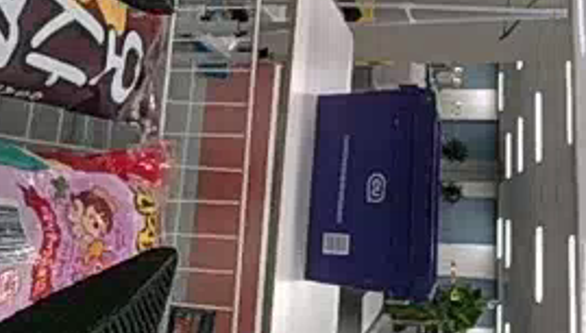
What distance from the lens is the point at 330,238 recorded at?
1236 millimetres

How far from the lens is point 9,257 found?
236mm

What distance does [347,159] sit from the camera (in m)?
1.244

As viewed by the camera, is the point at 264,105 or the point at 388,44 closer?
the point at 264,105

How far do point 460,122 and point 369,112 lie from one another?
8.708 m

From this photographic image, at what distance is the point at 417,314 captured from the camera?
7448 mm

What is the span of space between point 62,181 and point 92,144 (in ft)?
0.362

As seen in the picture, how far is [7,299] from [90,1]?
163 millimetres

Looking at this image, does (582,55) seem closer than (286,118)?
Yes

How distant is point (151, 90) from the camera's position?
0.385 m

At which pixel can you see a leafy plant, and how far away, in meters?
[454, 312], 7.245 meters

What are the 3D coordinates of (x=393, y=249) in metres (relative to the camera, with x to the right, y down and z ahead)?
(0.248, 0.203, 1.158)

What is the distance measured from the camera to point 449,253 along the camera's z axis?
9324 mm

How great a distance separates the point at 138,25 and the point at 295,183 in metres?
0.865

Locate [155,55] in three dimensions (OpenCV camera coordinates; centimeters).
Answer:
(-10.4, -8.6, 37.5)

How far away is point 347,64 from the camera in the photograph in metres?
1.603

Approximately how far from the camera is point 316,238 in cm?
125.0
